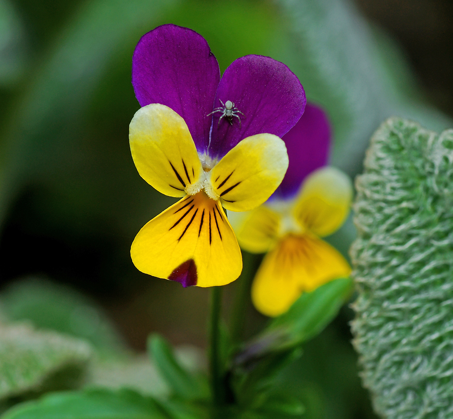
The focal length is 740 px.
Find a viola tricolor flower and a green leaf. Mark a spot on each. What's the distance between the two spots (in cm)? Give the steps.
Viola tricolor flower: pixel (205, 149), depth: about 7.6 cm
Green leaf: pixel (299, 321), depth: about 9.5 cm
Offset across the image: about 2.3 cm
Depth offset = 9.5 - 7.6 = 1.9 cm
Straight-line distance = sqrt(offset across the image^2 + depth offset^2) = sqrt(2.3^2 + 1.9^2) = 3.0 cm
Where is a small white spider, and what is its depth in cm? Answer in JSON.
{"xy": [227, 111], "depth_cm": 7.1}
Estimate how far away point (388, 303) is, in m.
0.083
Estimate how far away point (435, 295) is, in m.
0.082
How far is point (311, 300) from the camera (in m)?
0.096
